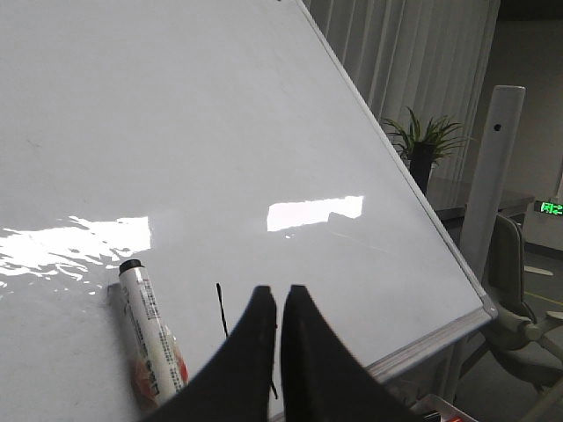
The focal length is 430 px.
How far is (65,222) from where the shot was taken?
10.73 inches

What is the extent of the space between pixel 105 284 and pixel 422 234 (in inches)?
16.32

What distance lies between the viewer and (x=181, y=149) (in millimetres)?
370

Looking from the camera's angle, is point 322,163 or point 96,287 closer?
point 96,287

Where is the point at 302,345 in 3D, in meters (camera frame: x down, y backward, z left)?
(0.029, -0.083, -0.004)

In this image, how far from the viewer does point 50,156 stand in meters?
0.291

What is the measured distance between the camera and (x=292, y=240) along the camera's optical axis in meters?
0.395

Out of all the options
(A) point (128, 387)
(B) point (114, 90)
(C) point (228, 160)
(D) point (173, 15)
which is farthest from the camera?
(D) point (173, 15)

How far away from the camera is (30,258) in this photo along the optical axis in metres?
0.249

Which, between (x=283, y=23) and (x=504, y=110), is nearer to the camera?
(x=504, y=110)

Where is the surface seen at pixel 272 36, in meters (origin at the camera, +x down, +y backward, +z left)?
(-0.216, -0.598, 0.013)

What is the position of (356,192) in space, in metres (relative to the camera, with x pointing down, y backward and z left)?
(-0.002, -0.517, -0.089)

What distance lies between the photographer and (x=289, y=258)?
14.98 inches

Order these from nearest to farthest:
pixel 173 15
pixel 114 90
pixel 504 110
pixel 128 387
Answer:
pixel 128 387 < pixel 114 90 < pixel 173 15 < pixel 504 110

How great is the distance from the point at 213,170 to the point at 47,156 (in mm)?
131

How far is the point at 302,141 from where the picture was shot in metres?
0.499

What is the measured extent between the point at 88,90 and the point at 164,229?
129 millimetres

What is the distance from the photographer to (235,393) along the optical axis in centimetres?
6.7

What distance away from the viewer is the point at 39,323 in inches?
9.21

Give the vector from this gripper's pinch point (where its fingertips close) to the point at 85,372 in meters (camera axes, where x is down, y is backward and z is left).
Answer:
(0.063, -0.118, 0.105)

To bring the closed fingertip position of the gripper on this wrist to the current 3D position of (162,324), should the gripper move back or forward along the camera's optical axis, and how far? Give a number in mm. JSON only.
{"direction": "forward", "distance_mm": 137}

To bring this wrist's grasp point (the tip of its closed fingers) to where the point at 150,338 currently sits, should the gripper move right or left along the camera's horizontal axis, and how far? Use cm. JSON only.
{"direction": "left", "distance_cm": 7.3}

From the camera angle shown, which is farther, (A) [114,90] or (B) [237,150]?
(B) [237,150]

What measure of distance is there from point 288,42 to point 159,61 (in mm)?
259

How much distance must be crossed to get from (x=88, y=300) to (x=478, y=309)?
0.466 m

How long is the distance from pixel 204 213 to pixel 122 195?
6.5 centimetres

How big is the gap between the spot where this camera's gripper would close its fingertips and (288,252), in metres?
0.267
